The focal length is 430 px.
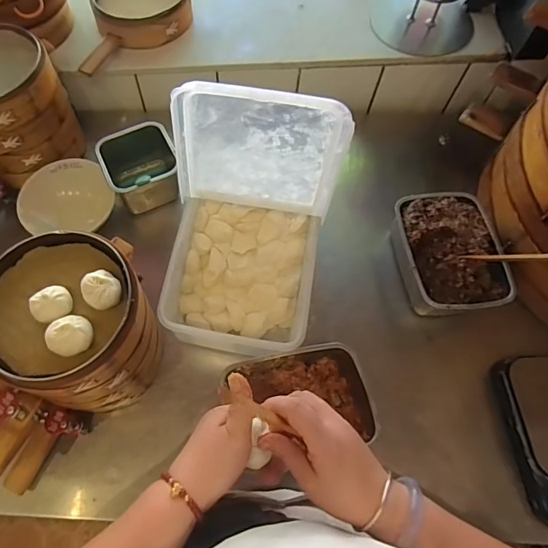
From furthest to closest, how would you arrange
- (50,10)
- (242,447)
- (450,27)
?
(450,27)
(50,10)
(242,447)

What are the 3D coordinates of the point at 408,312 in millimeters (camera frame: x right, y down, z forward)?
(200, 58, 690)

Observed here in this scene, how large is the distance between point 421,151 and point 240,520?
2.733 feet

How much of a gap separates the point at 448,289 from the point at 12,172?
730 mm

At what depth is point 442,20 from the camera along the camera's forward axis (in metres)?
0.811

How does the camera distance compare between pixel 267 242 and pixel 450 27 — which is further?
pixel 450 27

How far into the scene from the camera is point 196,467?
0.382 m

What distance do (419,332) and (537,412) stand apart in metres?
0.168

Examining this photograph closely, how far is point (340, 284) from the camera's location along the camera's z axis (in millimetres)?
694

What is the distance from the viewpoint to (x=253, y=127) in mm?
505

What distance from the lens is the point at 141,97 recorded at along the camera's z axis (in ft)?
2.648

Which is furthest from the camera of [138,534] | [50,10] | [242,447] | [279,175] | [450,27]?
[450,27]

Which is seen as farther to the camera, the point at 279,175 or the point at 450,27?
the point at 450,27

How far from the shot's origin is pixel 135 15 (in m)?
0.732

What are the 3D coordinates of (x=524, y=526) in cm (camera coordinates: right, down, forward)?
(30.0, 30.7, 57.9)

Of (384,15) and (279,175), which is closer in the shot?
(279,175)

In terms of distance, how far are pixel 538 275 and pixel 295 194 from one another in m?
0.363

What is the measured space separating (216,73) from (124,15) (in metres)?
0.195

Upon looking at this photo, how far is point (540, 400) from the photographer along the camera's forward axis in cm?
61.8

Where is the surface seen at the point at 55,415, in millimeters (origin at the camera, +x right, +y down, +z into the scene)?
(-270, 174, 502)

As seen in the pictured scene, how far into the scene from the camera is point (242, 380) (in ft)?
1.348

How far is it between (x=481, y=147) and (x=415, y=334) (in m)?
0.472

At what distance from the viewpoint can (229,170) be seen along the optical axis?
0.579 meters
